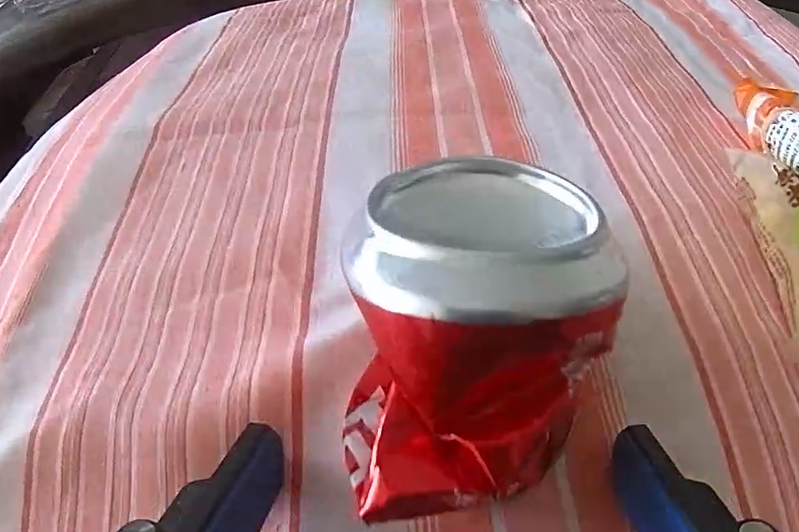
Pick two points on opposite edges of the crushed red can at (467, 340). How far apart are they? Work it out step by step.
Actual size: about 4.4 cm
Edge pixels: (371, 340), (612, 341)
Size in the image = sqrt((612 - 371)^2 + (341 - 340)^2) = 241 px
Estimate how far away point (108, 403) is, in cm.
12.0
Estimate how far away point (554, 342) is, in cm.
8.4
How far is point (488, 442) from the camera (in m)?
0.08
